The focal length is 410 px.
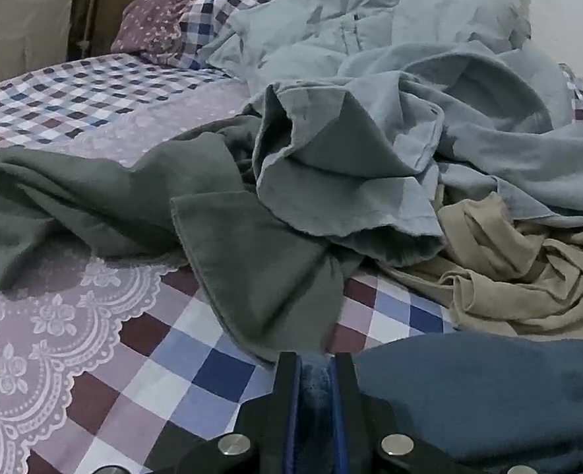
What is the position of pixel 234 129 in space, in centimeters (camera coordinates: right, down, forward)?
(-4.9, -9.2, 33.7)

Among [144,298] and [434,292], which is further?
[434,292]

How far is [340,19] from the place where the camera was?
0.67 m

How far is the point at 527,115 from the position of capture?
43.9cm

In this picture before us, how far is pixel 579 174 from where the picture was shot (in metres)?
0.34

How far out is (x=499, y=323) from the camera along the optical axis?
9.83 inches

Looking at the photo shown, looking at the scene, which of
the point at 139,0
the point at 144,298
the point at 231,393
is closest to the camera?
the point at 231,393

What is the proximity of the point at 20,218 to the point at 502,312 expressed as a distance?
31.4 centimetres

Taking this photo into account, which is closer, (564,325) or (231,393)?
(231,393)

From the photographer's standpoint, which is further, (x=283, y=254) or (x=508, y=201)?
(x=508, y=201)

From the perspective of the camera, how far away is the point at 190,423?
0.16 meters

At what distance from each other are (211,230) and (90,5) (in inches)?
50.96

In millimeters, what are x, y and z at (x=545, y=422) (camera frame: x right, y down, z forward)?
(103, 75, 129)

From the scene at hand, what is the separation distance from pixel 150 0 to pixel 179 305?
926 millimetres

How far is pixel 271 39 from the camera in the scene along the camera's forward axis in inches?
26.95

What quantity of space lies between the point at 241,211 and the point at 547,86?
54.8cm

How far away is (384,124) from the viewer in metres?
0.35

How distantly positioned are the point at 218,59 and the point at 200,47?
62 millimetres

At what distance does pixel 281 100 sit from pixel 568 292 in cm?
27.7

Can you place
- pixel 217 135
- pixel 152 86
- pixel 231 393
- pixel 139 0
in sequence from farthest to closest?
pixel 139 0 > pixel 152 86 > pixel 217 135 > pixel 231 393

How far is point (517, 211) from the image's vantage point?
330 millimetres

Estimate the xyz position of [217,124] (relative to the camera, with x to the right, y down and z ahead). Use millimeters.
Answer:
(-67, -102, 353)

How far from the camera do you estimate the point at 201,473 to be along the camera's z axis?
68 millimetres
